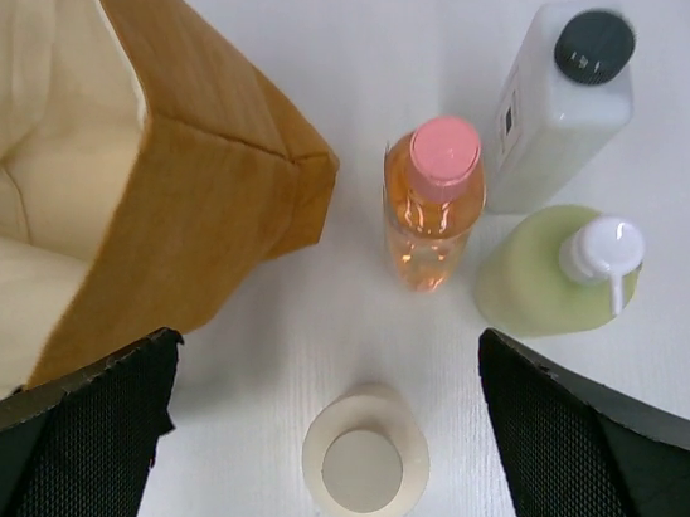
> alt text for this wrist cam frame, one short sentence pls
A gripper hovers over several bottles beside an open brown bag or box on a white surface.
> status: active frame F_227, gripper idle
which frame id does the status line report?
F_227
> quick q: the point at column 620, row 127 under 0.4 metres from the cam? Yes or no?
Yes.
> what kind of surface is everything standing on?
a plain white surface
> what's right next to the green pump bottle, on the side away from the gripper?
A white bottle with a dark cap stands right next to it.
